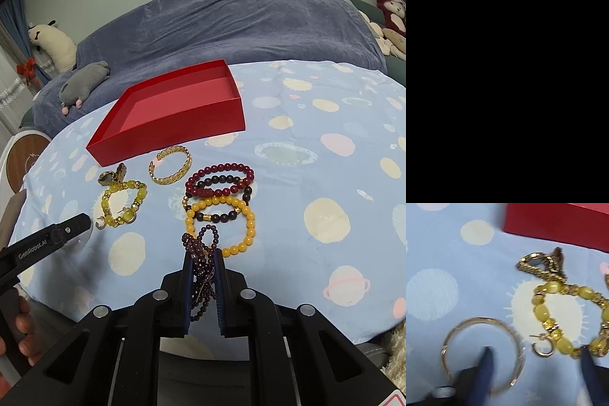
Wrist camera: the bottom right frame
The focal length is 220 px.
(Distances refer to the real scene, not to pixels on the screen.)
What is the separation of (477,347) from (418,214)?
6.39 inches

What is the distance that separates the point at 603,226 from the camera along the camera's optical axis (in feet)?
0.610

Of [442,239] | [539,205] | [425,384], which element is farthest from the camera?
[442,239]

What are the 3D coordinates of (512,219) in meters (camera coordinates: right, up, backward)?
(0.003, 0.079, -0.194)

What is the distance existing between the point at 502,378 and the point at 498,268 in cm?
9.3

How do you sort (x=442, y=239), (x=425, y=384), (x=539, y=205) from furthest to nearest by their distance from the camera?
(x=442, y=239), (x=539, y=205), (x=425, y=384)

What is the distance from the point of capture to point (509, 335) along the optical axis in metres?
0.159

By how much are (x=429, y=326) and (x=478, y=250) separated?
0.084m

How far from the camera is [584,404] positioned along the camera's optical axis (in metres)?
0.138

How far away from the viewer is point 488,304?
0.558 feet

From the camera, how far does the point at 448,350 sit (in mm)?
148

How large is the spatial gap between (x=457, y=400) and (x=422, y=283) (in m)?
0.121

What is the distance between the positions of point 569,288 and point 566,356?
0.062 m

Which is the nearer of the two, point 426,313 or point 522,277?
point 426,313

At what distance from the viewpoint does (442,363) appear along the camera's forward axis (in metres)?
0.143

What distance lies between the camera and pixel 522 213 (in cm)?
18.6

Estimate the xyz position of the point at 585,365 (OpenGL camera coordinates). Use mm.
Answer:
(40, -32, -106)

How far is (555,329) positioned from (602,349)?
42 millimetres

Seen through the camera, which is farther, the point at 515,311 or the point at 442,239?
the point at 442,239

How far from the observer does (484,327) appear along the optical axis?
0.160 meters

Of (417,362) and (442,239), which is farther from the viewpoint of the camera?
(442,239)

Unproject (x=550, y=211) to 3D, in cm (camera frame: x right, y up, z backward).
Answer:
(3.7, 8.3, -18.0)

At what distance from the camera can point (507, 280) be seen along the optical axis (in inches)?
7.23
